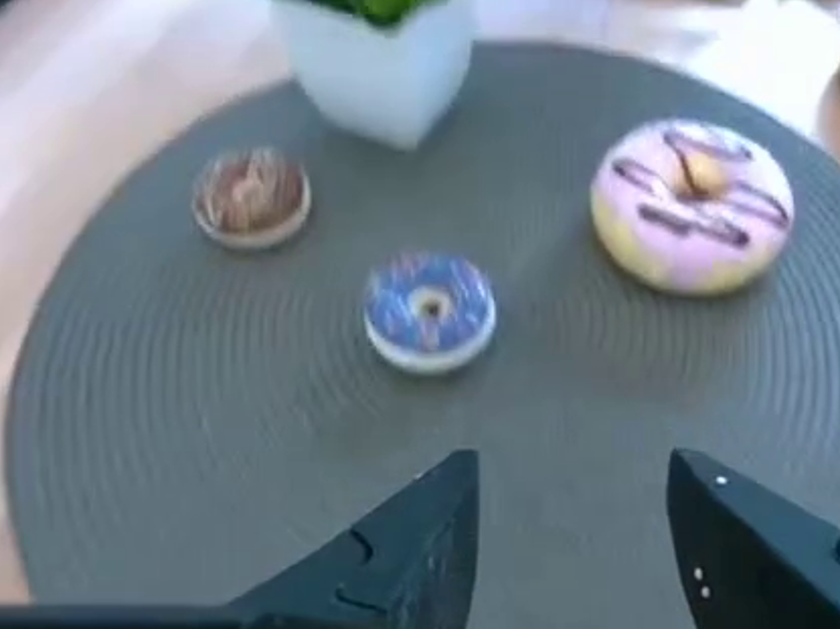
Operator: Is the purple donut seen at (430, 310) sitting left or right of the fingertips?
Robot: left
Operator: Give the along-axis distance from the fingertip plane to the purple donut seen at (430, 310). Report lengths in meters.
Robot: 0.150
